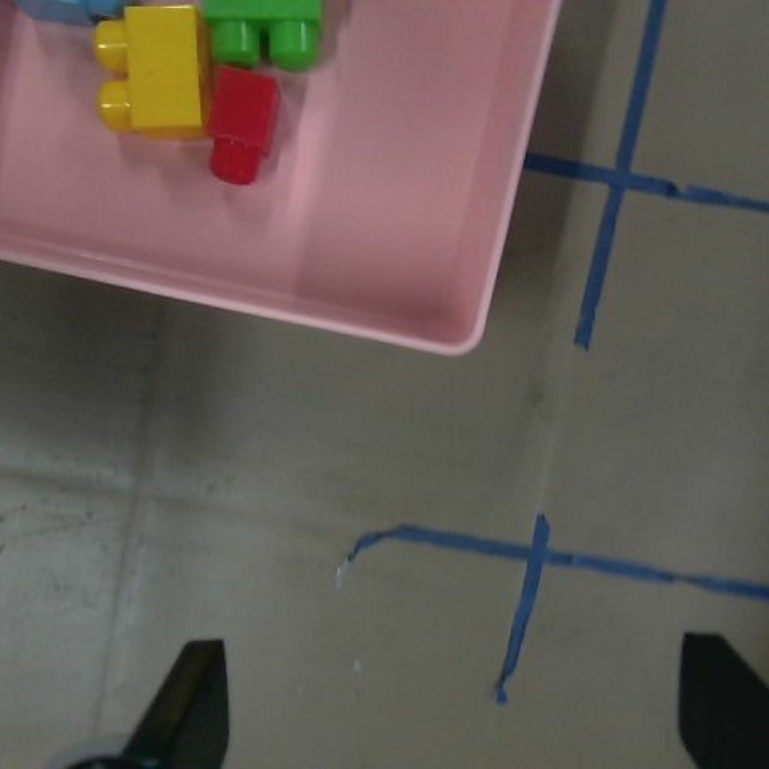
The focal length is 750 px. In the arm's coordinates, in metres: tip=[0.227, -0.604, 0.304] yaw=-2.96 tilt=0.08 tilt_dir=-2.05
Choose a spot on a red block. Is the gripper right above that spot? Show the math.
Red block: at (247, 96)
Spot straight below the gripper: (392, 453)
Gap right in the image ≈ -0.075 m
Gap up in the image ≈ 0.202 m
Image right, in the arm's axes = (cos(yaw), sin(yaw)) = (cos(-2.96), sin(-2.96)) = (-0.984, -0.181)
Image up, in the arm's axes = (-sin(yaw), cos(yaw)) = (0.181, -0.984)
Move = gap right × image right + gap up × image up = -0.075 × (-0.984, -0.181) + 0.202 × (0.181, -0.984) = (0.110, -0.185) m
New position = tip + move = (0.227, -0.604) + (0.110, -0.185) = (0.337, -0.789) m
Length of the move = √(0.110² + (-0.185)²) = 0.215 m
Lined up (within 0.02 m)? 0.215 ≥ 0.02, so no
